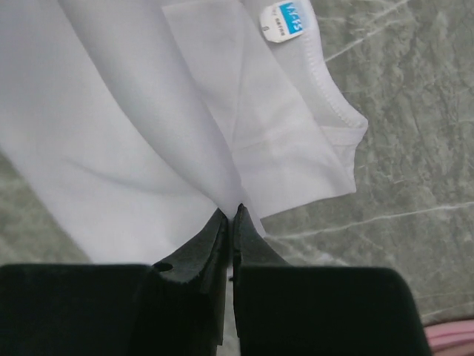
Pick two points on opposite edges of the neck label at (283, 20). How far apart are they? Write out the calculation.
True size ≈ 2.9 cm
Endpoints: (262, 28), (302, 14)
Apparent size = √((302 − 262)² + (28 − 14)²) = 42 px
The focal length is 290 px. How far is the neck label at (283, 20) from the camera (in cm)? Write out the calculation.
Distance = focal length × true size ÷ apparent size = 290 × 2.9 ÷ 42 = 20.0 cm
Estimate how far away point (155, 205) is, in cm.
21.6
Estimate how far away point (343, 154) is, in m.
0.23
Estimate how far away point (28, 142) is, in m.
0.20
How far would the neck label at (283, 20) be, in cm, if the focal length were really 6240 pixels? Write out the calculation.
Distance = focal length × true size ÷ apparent size = 6240 × 2.9 ÷ 42 = 430.9 cm
